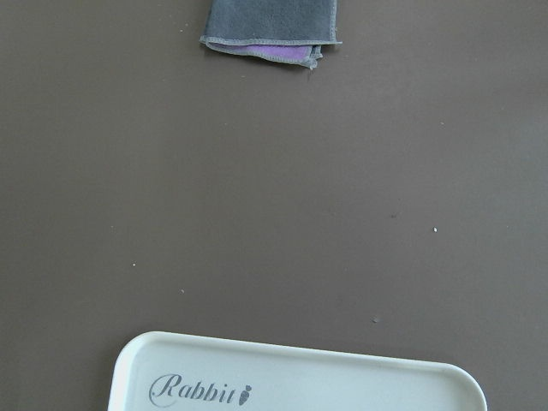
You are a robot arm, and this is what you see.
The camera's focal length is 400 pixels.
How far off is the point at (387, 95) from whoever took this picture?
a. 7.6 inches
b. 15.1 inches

b.

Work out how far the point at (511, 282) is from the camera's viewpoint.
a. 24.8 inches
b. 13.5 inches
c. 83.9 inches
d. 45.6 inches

b.

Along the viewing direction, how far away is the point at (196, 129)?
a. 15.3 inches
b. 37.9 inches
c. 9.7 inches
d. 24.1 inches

a.

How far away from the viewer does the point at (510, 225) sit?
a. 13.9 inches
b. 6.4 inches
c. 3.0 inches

a.

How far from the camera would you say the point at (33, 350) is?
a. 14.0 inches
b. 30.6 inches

a.

